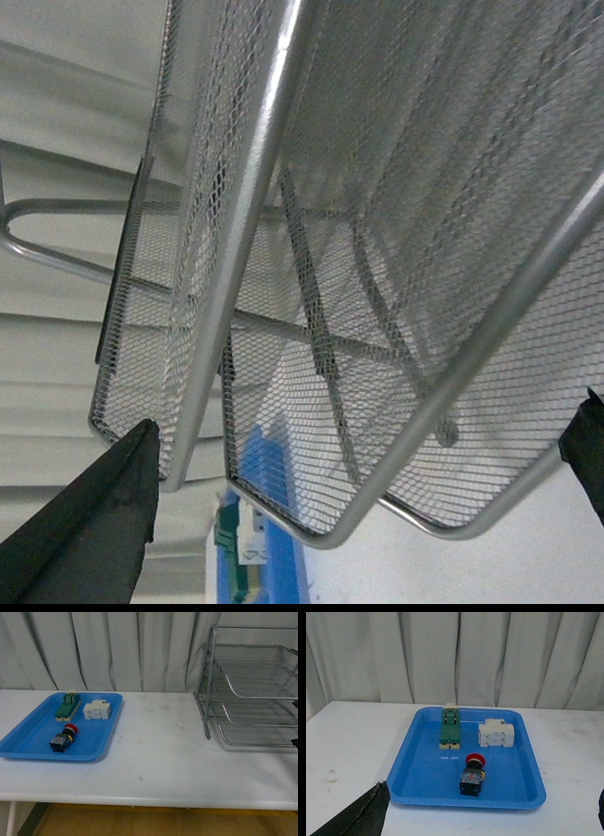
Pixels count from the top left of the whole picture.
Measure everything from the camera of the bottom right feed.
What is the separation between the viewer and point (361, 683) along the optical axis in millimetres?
739

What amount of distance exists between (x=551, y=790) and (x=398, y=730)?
0.375 meters

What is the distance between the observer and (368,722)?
2.211ft

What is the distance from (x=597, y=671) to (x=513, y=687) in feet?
0.706

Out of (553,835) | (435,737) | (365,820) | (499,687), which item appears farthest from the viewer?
(499,687)

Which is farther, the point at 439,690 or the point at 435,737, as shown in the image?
the point at 439,690

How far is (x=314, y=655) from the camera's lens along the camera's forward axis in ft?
2.301

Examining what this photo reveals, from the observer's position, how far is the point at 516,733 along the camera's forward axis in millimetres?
605

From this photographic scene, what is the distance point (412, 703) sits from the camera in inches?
30.05

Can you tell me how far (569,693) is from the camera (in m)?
0.705

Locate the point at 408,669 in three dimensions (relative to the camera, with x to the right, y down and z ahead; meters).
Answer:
(-0.126, -0.148, 0.718)

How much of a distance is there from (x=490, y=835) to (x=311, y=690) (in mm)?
592

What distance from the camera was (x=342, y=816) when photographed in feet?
0.258

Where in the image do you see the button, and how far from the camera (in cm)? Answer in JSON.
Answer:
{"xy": [472, 776], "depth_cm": 44.1}

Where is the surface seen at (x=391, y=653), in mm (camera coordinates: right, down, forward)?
(-163, -180, 682)

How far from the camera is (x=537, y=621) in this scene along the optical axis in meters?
0.607

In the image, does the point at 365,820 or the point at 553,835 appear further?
the point at 553,835

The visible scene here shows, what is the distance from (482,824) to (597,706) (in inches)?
20.70
